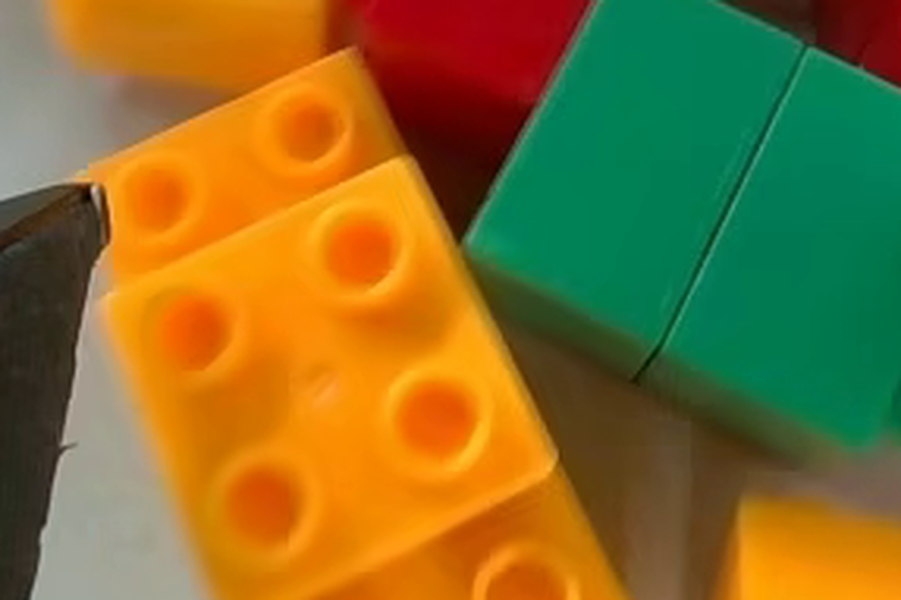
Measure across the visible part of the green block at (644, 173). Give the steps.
Actual size ≈ 1.7 cm
Endpoints: (534, 117), (721, 213)
Size in the image = √((721 - 534)² + (213 - 117)²) = 210 px
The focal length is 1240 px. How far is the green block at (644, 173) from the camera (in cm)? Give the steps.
Distance from the camera = focal length × actual size / size in the image = 1240 × 1.7 / 210 = 10.0 cm
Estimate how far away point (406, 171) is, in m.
0.105
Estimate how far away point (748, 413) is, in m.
0.103
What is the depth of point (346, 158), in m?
0.112
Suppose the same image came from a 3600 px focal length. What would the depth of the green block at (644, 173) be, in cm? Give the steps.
Distance from the camera = focal length × actual size / size in the image = 3600 × 1.7 / 210 = 29.1 cm
